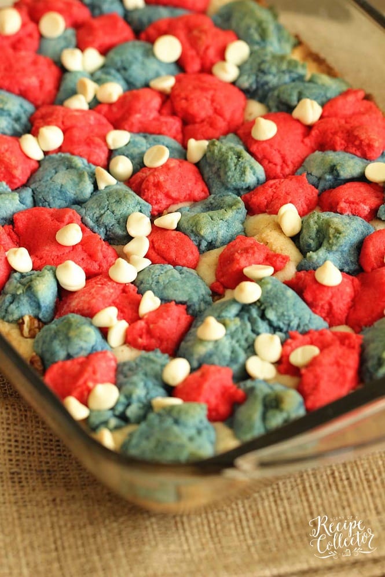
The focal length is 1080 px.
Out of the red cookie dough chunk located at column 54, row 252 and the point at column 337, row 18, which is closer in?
Closer: the red cookie dough chunk located at column 54, row 252
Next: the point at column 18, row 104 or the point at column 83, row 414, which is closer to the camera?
The point at column 83, row 414, by the look of it.
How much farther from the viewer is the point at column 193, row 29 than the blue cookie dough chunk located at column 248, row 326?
About 4.5 inches further away.
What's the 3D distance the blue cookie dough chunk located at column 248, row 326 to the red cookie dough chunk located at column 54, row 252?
Somewhere around 3.4 inches.
